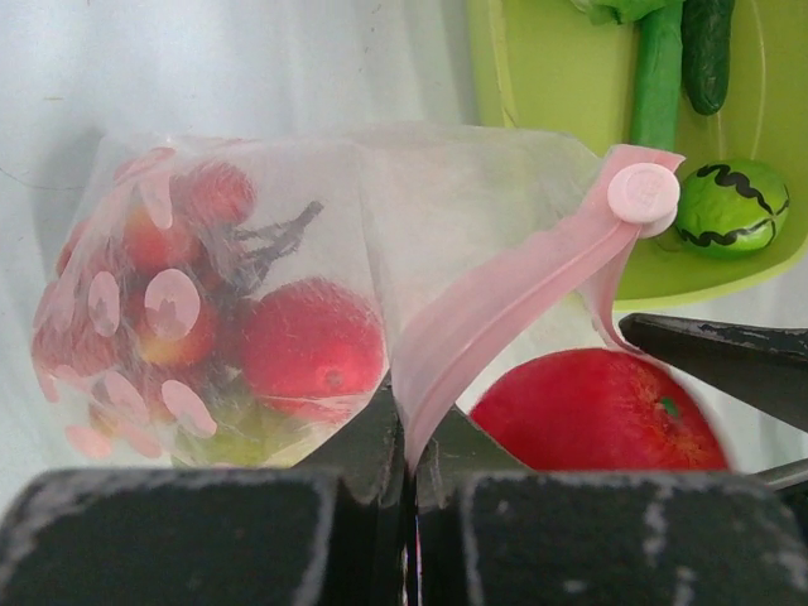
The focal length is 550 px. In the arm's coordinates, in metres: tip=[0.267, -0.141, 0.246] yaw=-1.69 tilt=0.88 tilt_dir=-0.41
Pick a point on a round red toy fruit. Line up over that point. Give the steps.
Round red toy fruit: pixel (583, 409)
Spot straight below the gripper: (302, 319)
Error right in the image ~ 0.039 m
Error up in the image ~ -0.007 m
Image right, in the arm's axes = (cos(yaw), sin(yaw)) = (cos(-1.69), sin(-1.69)) = (-0.119, -0.993)
Image up, in the arm's axes = (-sin(yaw), cos(yaw)) = (0.993, -0.119)
Move = error right * image right + error up * image up = 0.039 * (-0.119, -0.993) + (-0.007) * (0.993, -0.119) = (-0.012, -0.038) m
Target = tip + move = (0.267, -0.141) + (-0.012, -0.038) = (0.255, -0.179) m
Length of the move = sqrt((-0.012)**2 + (-0.038)**2) = 0.040 m
Lined up to begin with (within 0.02 m)? 0.040 >= 0.02, so no
